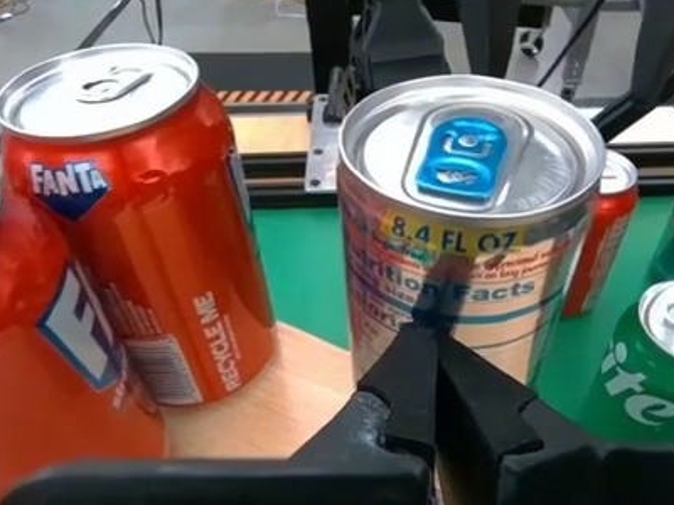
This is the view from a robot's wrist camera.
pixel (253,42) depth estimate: 2877mm
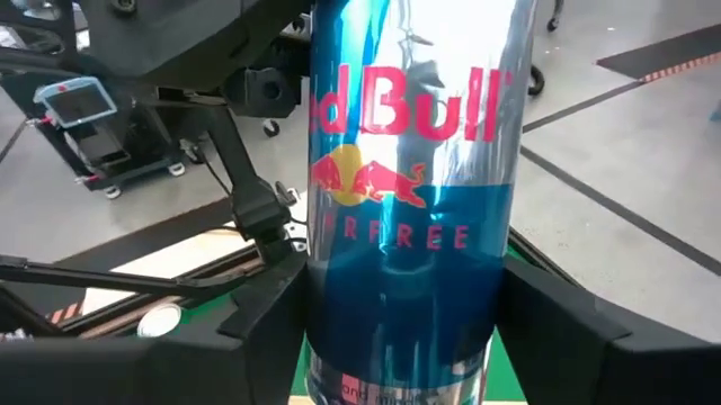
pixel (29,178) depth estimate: 2658mm
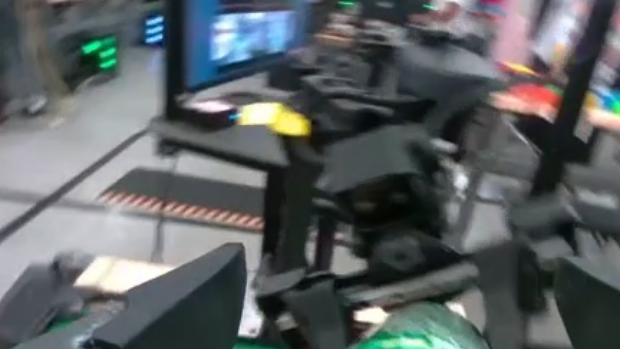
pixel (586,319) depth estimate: 89mm
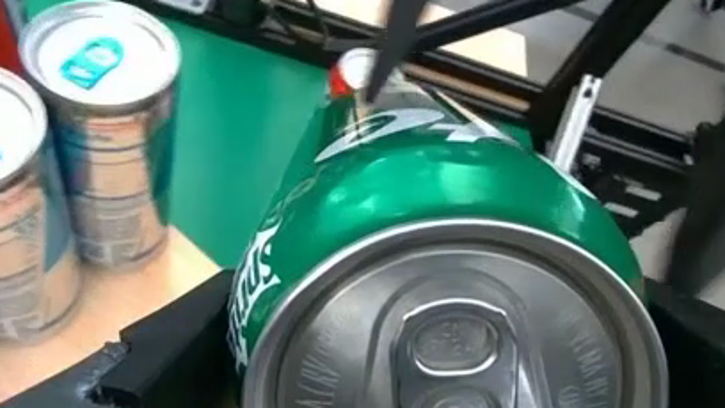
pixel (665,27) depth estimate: 2575mm
